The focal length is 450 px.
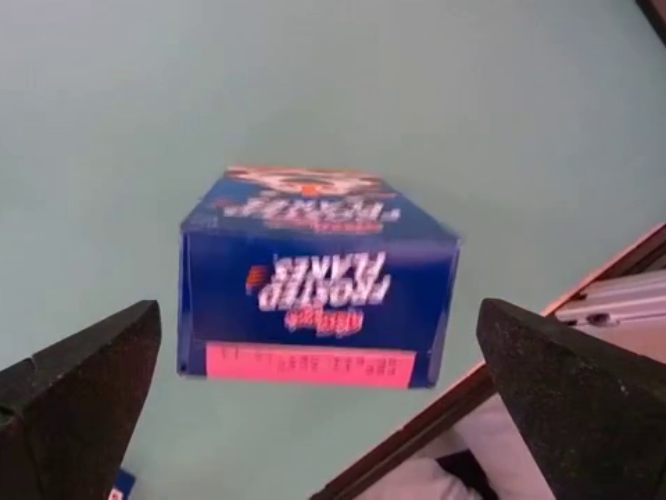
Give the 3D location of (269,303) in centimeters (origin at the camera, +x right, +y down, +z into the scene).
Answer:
(-1.4, 1.2, 10.0)

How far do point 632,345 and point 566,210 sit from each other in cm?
8.9

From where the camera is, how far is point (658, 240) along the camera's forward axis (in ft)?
0.840

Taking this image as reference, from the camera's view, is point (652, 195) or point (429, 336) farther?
point (652, 195)

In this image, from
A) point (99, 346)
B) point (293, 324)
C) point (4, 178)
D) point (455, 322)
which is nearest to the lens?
point (99, 346)

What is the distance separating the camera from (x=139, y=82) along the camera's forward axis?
0.676ft

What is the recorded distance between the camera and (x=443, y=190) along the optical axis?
24.0 cm

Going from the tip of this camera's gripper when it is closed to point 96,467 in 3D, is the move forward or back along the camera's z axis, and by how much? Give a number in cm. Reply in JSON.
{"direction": "back", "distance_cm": 3.5}

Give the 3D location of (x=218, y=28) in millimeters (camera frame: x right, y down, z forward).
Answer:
(-53, -102, 204)

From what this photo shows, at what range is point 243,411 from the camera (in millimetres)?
269

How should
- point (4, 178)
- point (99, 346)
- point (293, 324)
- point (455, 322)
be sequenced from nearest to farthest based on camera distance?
point (99, 346)
point (293, 324)
point (4, 178)
point (455, 322)

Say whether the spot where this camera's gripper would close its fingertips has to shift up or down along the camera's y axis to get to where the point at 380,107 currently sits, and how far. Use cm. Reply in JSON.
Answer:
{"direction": "up", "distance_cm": 8.8}

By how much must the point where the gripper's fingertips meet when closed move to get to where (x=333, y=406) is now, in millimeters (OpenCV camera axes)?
(0, 76, 165)

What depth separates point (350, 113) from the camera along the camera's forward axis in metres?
0.222

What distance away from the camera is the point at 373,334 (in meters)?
0.105

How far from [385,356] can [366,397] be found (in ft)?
0.587

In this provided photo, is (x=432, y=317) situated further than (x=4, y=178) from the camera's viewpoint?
No

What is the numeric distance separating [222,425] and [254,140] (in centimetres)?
17.2

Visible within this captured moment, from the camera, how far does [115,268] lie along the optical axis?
23.2 centimetres

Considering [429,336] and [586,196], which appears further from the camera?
[586,196]

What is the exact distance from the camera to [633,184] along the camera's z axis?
0.817 ft

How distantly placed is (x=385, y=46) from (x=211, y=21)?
8.2cm

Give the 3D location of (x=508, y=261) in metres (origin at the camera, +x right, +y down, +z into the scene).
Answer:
(0.095, 0.006, 0.255)

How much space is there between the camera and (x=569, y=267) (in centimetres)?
26.0

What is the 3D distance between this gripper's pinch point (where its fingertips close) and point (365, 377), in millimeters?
14

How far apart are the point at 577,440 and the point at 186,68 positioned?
8.10 inches

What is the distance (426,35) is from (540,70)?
0.059 m
